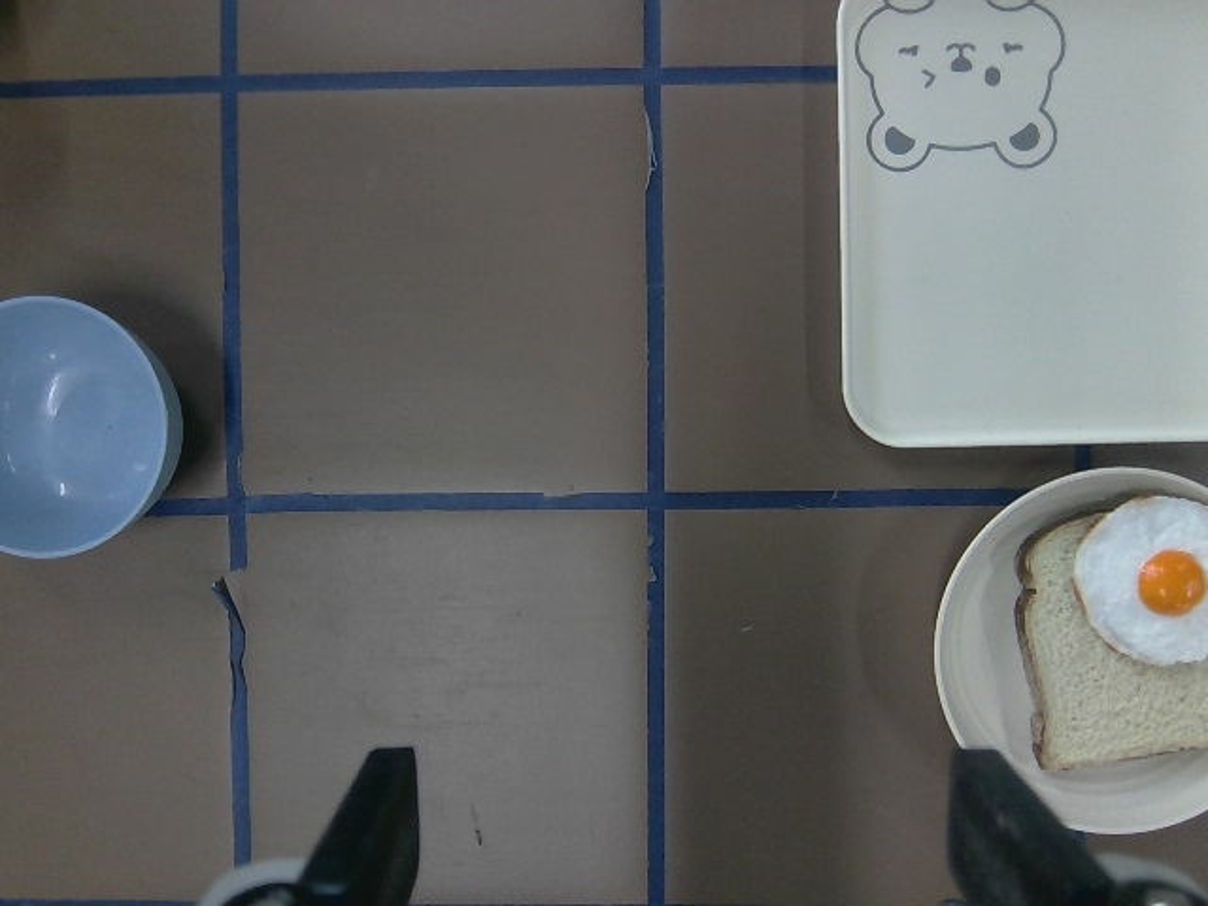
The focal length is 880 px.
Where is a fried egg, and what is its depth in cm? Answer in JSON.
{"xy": [1142, 561], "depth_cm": 44.7}
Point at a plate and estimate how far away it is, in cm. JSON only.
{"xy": [1142, 793], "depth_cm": 47.3}
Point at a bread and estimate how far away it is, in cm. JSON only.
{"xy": [1108, 706], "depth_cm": 46.4}
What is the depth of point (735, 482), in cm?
49.7
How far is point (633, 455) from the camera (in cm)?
49.6
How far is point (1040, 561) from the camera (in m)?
0.465
